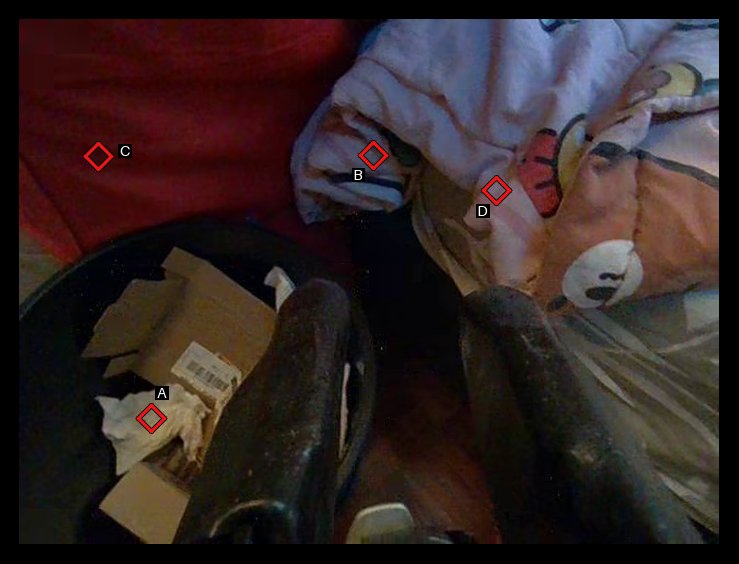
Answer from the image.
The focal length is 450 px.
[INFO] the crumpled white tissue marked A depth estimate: 425 mm
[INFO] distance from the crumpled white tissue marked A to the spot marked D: 377 mm
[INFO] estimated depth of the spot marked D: 274 mm
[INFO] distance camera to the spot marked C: 288 mm
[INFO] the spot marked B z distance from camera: 388 mm
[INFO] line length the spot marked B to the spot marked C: 210 mm
